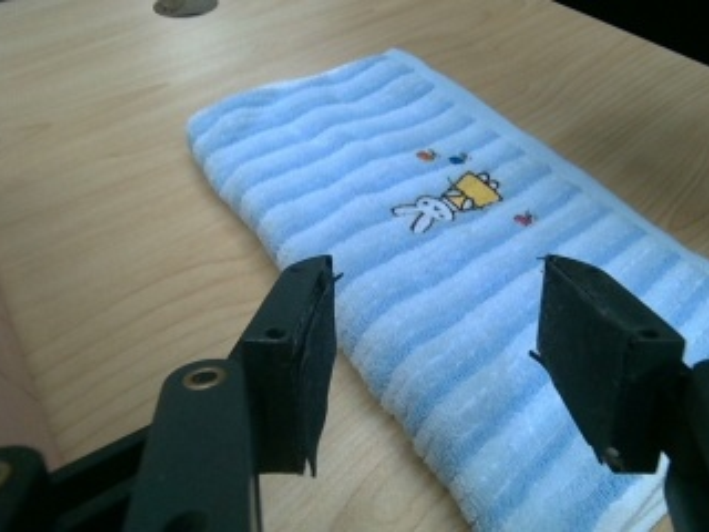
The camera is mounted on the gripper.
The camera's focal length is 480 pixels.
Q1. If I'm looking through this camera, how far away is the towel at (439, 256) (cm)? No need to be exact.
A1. 20 cm.

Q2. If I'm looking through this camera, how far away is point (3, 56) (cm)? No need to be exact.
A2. 34 cm.

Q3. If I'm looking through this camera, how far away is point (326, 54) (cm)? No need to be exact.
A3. 34 cm.

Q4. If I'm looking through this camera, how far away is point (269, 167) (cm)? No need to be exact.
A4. 23 cm.

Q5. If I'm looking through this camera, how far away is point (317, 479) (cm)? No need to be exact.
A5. 16 cm.

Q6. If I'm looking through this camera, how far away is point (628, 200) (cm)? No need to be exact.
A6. 24 cm.

